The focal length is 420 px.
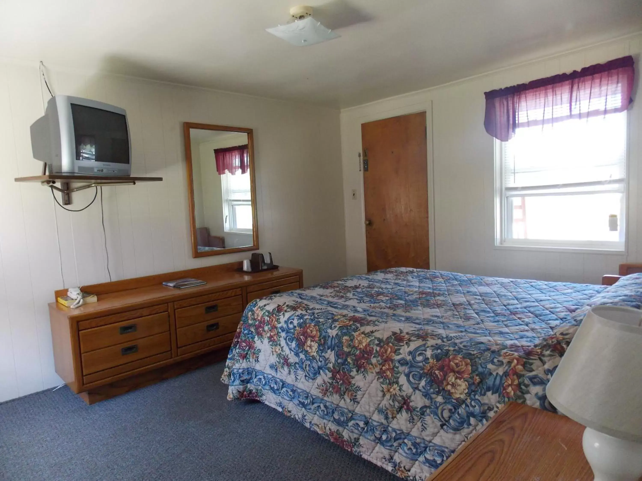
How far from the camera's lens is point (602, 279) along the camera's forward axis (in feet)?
8.75

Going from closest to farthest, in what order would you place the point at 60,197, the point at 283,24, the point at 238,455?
the point at 238,455 < the point at 283,24 < the point at 60,197

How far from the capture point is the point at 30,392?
2826 mm

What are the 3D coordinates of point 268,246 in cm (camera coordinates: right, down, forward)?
(-53, 6, 416)

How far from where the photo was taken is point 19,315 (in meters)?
2.77

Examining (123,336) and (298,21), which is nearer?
(298,21)

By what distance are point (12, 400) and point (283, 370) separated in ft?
6.38

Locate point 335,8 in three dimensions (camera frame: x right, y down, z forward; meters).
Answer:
(0.08, -1.28, 2.30)

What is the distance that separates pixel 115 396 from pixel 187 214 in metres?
1.50

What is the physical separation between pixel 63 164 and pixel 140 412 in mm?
1547

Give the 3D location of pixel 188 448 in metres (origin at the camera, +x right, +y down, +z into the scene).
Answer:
(-0.67, 1.06, 2.12)

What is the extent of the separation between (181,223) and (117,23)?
5.27 ft

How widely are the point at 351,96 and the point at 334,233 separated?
151 cm

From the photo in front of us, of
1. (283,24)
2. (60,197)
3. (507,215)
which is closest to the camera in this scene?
(283,24)

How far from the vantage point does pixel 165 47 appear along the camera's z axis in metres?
2.70

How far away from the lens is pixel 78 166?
8.14ft

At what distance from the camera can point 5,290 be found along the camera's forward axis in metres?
2.72

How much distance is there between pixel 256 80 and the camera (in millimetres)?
3518

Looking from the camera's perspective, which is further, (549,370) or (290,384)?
(290,384)

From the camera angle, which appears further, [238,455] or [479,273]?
[479,273]

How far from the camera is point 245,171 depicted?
3.93m

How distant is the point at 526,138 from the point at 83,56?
3.40m

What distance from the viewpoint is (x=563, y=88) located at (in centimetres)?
318
